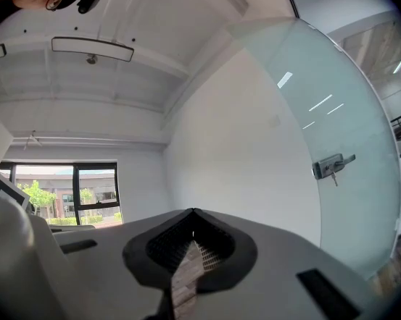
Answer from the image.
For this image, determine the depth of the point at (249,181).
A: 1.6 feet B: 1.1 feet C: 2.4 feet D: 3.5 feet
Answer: D
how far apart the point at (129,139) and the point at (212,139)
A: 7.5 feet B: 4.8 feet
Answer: B
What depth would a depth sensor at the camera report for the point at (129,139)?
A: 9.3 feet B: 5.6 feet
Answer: B
